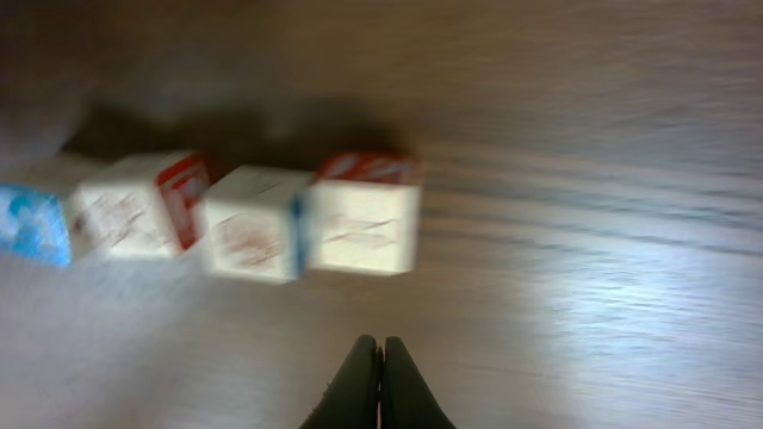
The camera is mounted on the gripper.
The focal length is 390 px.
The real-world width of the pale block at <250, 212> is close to 33 mm.
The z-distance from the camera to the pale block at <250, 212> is 123 mm.
